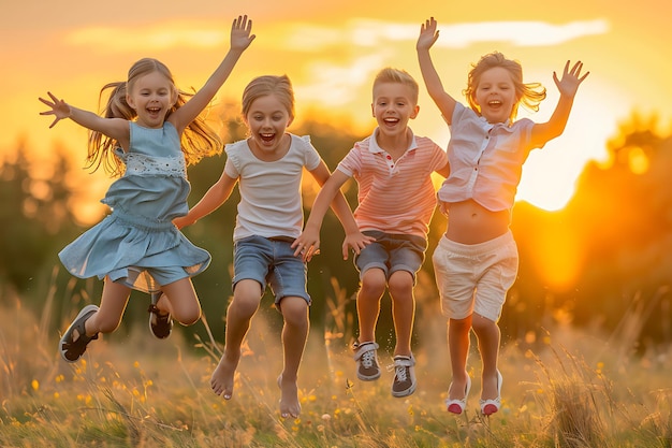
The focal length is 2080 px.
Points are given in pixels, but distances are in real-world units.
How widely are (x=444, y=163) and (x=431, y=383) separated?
32.3ft

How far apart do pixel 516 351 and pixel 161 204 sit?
32.5 ft

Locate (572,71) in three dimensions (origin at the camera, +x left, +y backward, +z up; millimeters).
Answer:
(-1577, -13859, 1016)

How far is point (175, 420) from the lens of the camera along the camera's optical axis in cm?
1764

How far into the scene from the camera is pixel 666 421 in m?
14.7

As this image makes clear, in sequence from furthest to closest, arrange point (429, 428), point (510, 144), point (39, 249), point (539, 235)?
point (39, 249) > point (539, 235) > point (429, 428) > point (510, 144)

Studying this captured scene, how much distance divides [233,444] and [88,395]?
4517 millimetres

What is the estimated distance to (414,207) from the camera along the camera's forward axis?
48.0 feet

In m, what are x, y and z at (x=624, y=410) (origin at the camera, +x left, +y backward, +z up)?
(-2.07, -14.96, -1.34)

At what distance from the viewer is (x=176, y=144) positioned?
14.5 metres

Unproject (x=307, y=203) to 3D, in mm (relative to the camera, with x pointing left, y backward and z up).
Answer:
(532, -38906, 382)

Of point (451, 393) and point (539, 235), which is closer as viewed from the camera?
point (451, 393)

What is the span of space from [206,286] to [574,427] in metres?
27.6

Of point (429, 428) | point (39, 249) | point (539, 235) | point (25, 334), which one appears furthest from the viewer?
point (39, 249)

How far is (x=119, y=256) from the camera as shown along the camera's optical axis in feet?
46.9

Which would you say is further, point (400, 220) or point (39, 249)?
point (39, 249)

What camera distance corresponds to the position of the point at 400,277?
1423cm

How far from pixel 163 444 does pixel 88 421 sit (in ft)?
5.76

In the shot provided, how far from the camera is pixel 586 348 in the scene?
95.6 ft

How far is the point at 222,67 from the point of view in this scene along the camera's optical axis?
1423cm

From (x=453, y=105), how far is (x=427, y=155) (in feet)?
1.30

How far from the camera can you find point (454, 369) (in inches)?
584

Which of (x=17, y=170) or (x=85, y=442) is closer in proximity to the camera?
(x=85, y=442)
